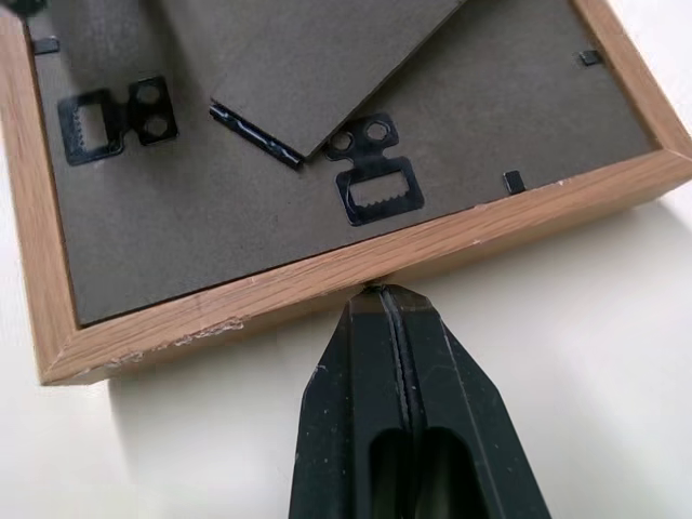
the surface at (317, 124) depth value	10.9 cm.
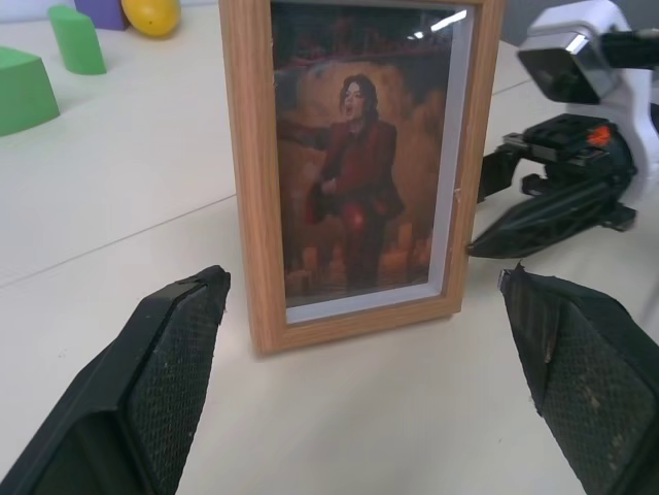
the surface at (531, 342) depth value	8.7 cm.
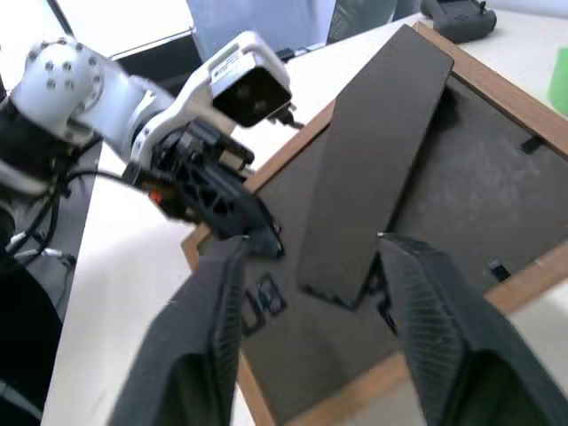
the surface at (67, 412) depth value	25.6 cm.
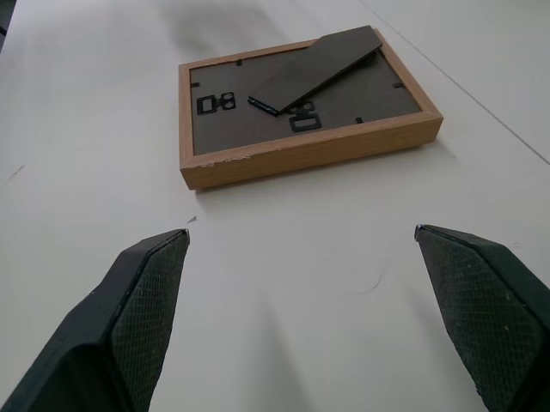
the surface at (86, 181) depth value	23.4 cm.
